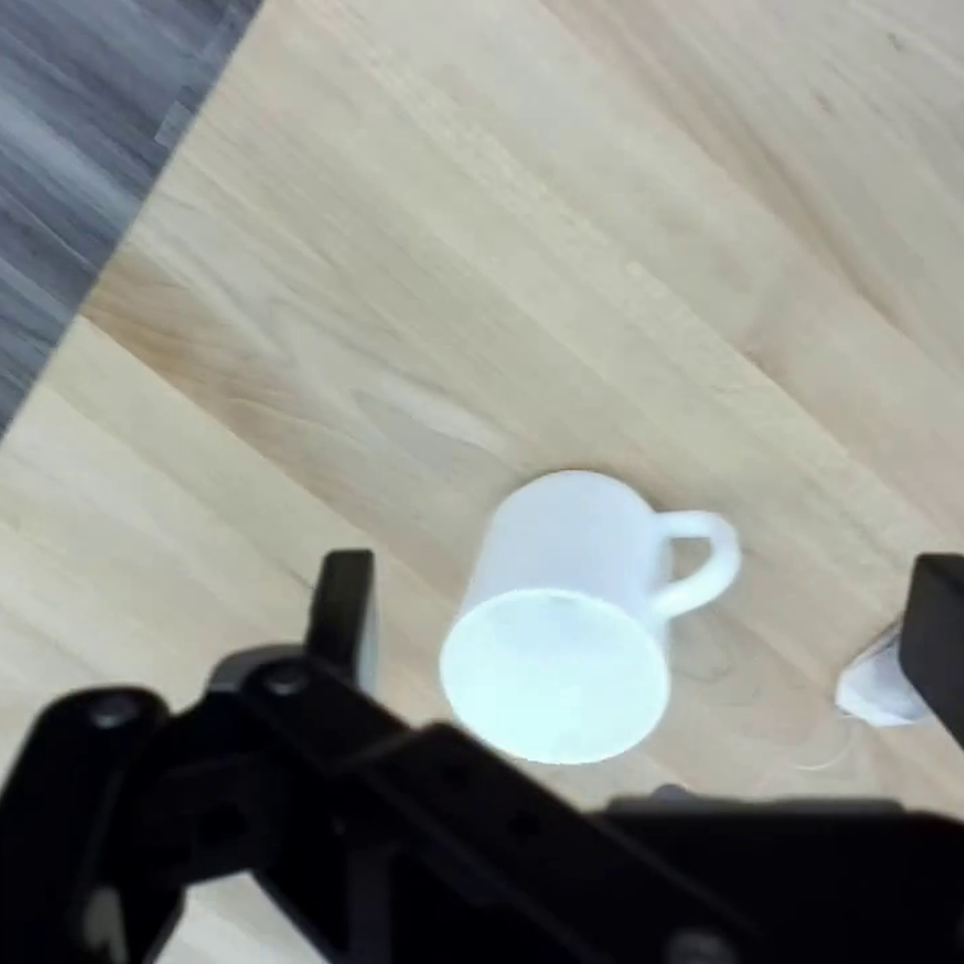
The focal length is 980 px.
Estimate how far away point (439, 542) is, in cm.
43.0
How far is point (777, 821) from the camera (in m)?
0.095
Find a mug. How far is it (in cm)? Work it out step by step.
Position in the image: (556, 680)
Edges: (470, 580), (667, 654)
Size in pixels = √((667 - 470)² + (654 - 580)²) = 210 px
True size ≈ 7.2 cm
Distance from the camera = focal length · true size / size in pixels = 980 · 7.2 / 210 = 33.6 cm
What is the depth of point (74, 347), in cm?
41.9
